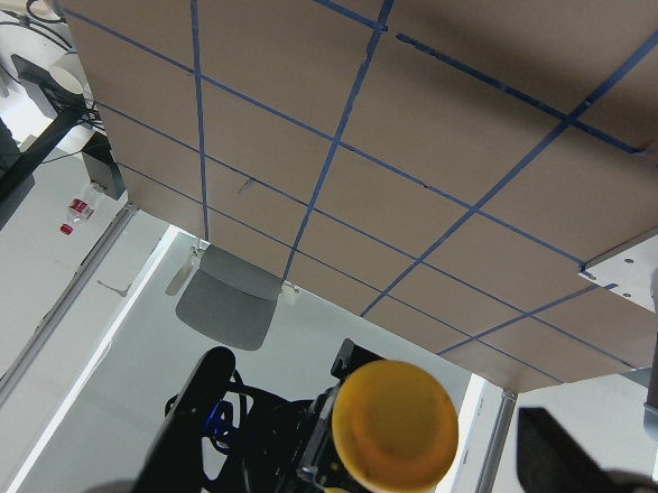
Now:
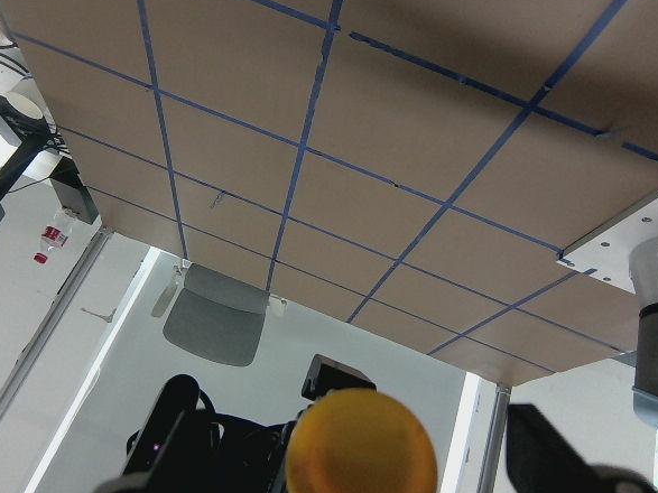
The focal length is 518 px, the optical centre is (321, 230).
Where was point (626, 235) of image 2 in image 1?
[651, 254]
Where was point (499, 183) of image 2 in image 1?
[529, 192]
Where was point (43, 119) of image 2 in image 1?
[81, 94]
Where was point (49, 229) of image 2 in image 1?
[77, 201]
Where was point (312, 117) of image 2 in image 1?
[349, 113]
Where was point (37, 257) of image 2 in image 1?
[63, 227]
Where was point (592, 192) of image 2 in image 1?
[621, 208]
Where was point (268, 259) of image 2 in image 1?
[288, 248]
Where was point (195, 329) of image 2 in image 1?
[208, 311]
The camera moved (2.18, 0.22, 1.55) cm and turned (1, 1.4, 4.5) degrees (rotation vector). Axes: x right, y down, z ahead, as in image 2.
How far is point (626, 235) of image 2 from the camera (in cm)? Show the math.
Match in image 1: (651, 254)
Lens distortion: small
With the camera's turn undone = (651, 254) rotated by (-1, -1.4, -4.5) degrees = (635, 238)
Disparity in x = 635 - 626 = 9 px, too small to triangulate
Depth by eye: about 69.5 cm
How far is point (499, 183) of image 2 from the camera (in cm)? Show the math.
Match in image 1: (529, 192)
Lens distortion: small
With the camera's turn undone = (529, 192) rotated by (-1, -1.4, -4.5) degrees = (511, 186)
Disparity in x = 511 - 499 = 12 px
Pixels from centre = 511 - 321 = 190 px
Depth = (focal length * move right - pixels from centre * move ahead) / disparity = (518 * 2.18 - 190 * 1.55) / 12 = (1129.24 - 294.5) / 12 = 834.74 / 12 = 69.6 cm
